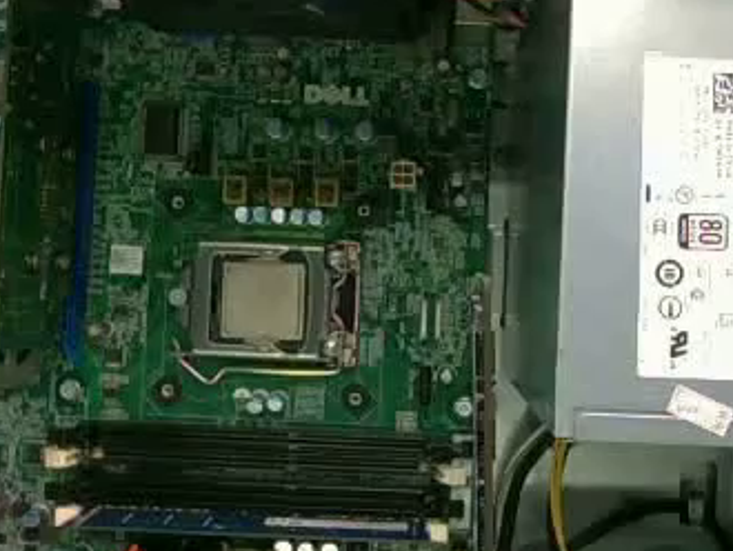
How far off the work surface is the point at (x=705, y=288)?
15.0 centimeters

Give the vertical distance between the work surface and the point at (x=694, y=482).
0.0 centimeters

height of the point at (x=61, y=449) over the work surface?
2.0 centimeters

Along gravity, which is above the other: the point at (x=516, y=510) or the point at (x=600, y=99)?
The point at (x=600, y=99)

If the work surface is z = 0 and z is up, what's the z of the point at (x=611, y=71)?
15.0 centimeters

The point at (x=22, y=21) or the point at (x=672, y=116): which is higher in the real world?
The point at (x=672, y=116)

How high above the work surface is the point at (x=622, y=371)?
14.9 centimeters

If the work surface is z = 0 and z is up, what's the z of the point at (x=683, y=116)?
15.0 centimeters

